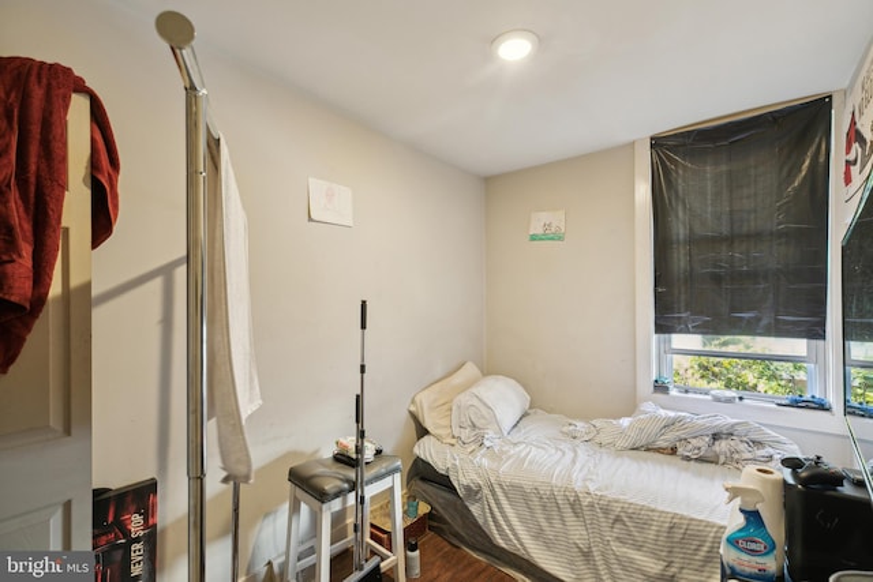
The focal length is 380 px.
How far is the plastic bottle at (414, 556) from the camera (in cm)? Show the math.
Opposite edges: (412, 538), (413, 579)
Actual size ~ 20.0 cm
Size in the image = sqrt((413 - 412)**2 + (579 - 538)**2) = 41 px
Distance from the camera = focal length * actual size / size in the image = 380 * 20.0 / 41 = 185.4 cm
